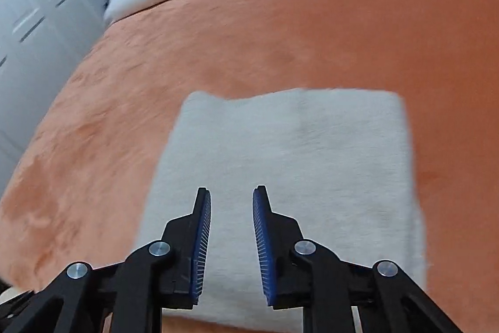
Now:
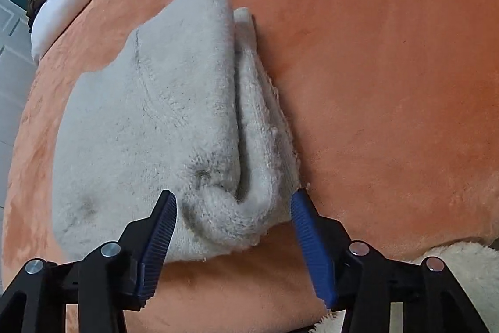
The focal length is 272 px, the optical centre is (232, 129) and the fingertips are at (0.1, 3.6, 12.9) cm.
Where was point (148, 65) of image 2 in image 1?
[318, 146]
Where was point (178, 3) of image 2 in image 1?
[360, 98]
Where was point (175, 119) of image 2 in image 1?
[354, 225]
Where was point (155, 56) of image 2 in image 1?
[328, 141]
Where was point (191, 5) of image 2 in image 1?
[379, 112]
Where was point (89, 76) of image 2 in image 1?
[211, 102]
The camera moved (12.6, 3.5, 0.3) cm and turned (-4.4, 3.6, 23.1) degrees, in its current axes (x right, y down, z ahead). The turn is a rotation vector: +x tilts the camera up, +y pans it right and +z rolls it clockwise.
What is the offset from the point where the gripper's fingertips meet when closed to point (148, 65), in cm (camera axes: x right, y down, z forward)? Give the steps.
Match in image 1: (318, 146)
Lens distortion: small
Corrected for the turn = (318, 146) rotated by (4.4, -3.6, -23.1) degrees = (296, 94)
Shift in x = 296 − 148 = 148 px
Pixels from centre = 296 − 232 = 64 px
Depth = (focal length × move right − pixels from centre × move ahead) ÷ shift = (272 × 12.6 − 64 × 0.3) ÷ 148 = (3427.2 − 19.2) ÷ 148 = 3408 ÷ 148 = 23.0 cm
Right of the camera ≈ -7.5 cm
Down from the camera ≈ -5.7 cm
From the fingertips = (right, down, depth) − fingertips = (-7.5, -5.7, 23.0) − (0.1, 3.6, 12.9) = (-7.6, -9.3, 10.1) cm
Would closing now pinch that exact spot? no
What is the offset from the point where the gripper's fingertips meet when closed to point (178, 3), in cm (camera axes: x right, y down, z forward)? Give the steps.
Match in image 1: (360, 98)
Lens distortion: too large to triangulate
Depth by eye ≈ 23.7 cm
Right of the camera ≈ -5.2 cm
Down from the camera ≈ -12.0 cm
From the fingertips = (right, down, depth) − fingertips = (-5.2, -12.0, 23.7) − (0.1, 3.6, 12.9) = (-5.3, -15.6, 10.8) cm
Would closing now pinch that exact spot? no
